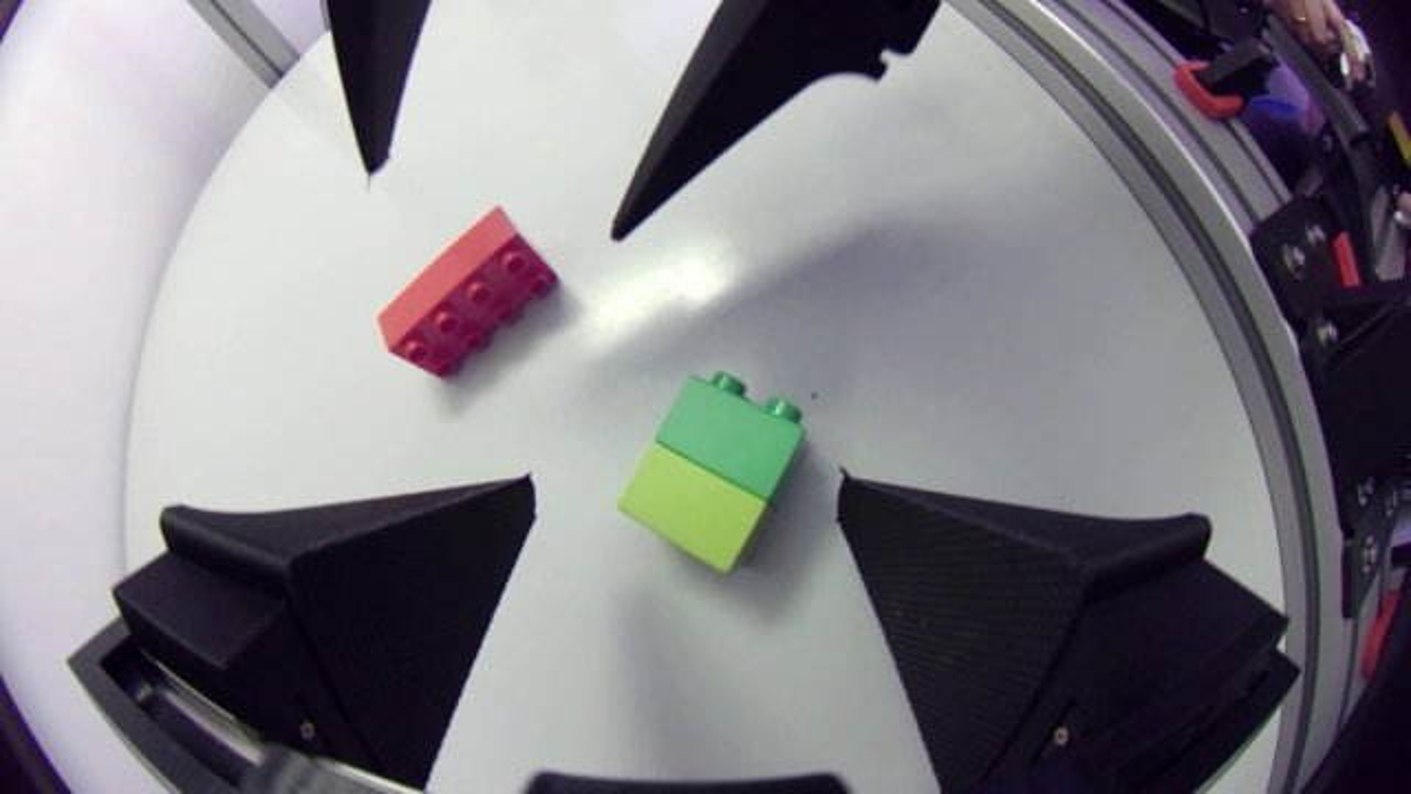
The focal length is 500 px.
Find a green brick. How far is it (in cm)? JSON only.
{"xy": [684, 503], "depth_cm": 11.2}
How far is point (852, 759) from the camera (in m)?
0.103
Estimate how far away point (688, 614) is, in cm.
13.1
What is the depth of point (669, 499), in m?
0.113
